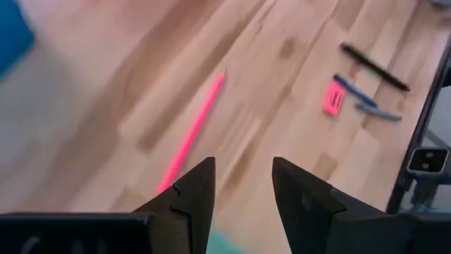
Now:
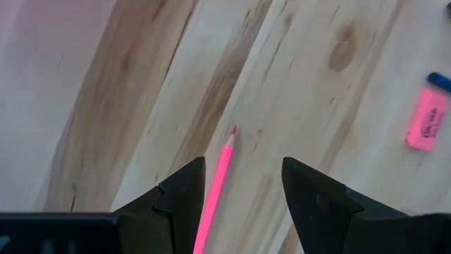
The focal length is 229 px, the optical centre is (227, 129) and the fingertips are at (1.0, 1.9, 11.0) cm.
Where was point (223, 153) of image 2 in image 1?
[216, 78]
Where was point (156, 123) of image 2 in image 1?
[185, 54]
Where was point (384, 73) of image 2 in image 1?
[309, 66]
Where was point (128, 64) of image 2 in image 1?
[179, 24]
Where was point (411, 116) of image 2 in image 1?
[324, 94]
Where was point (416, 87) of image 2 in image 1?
[327, 78]
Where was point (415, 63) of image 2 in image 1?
[326, 65]
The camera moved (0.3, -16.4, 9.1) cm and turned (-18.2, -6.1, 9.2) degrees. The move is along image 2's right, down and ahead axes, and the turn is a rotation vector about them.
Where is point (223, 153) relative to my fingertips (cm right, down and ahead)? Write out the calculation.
Same point in image 1: (216, 78)
Lens distortion: small
Corrected for the turn = (216, 78) rotated by (18.2, 6.1, -9.2) degrees = (225, -6)
Shift in y = -6 − 153 = -159 px
Pixels from centre = -6 − 129 = -135 px
Depth = (focal length × move down − pixels from centre × move ahead) ÷ shift = (229 × (-16.4) − (-135) × 9.1) ÷ (-159) = (-3755.6 − (-1228.5)) ÷ (-159) = -2527.1 ÷ (-159) = 15.9 cm
Right of the camera = (x − centre x) × depth ÷ focal length = (223 − 227) × 15.9 ÷ 229 = -0.3 cm
Down from the camera = (y − centre y) × depth ÷ focal length = (153 − 129) × 15.9 ÷ 229 = 1.7 cm
From the fingertips = (right, down, depth) − fingertips = (-0.3, 1.7, 15.9) − (1.0, 1.9, 11.0) = (-1.3, -0.2, 4.9) cm
Between the fingers? no
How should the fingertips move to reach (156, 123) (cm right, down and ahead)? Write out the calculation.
Same point in image 1: (185, 54)
Lens distortion: small
Corrected for the turn = (185, 54) rotated by (18.2, 6.1, -9.2) degrees = (185, -29)
Shift in y = -29 − 123 = -152 px
Pixels from centre = -29 − 129 = -158 px
Depth = (focal length × move down − pixels from centre × move ahead) ÷ shift = (229 × (-16.4) − (-158) × 9.1) ÷ (-152) = (-3755.6 − (-1437.8)) ÷ (-152) = -2317.8 ÷ (-152) = 15.2 cm
Right of the camera = (x − centre x) × depth ÷ focal length = (156 − 227) × 15.2 ÷ 229 = -4.7 cm
Down from the camera = (y − centre y) × depth ÷ focal length = (123 − 129) × 15.2 ÷ 229 = -0.4 cm
From the fingertips = (right, down, depth) − fingertips = (-4.7, -0.4, 15.2) − (1.0, 1.9, 11.0) = (-5.7, -2.3, 4.2) cm
Between the fingers? no
